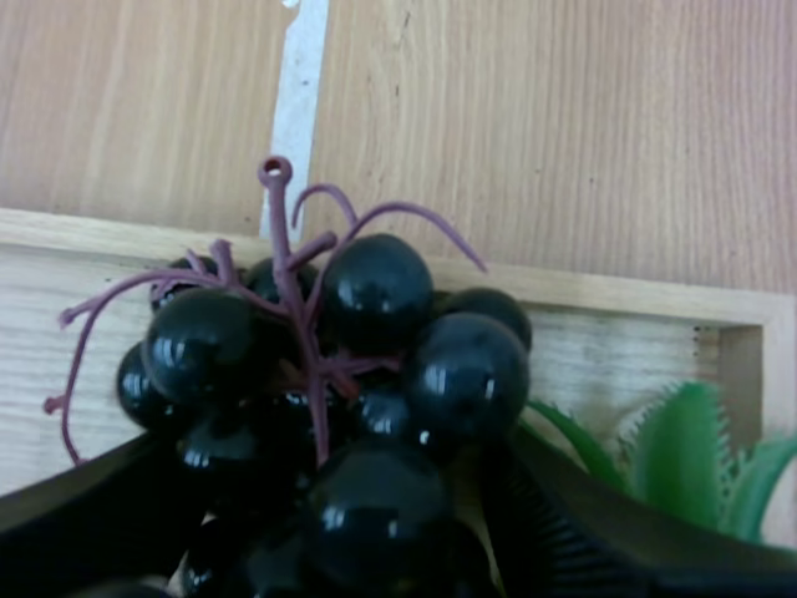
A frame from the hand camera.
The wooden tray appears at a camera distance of one hundred twenty-nine millimetres.
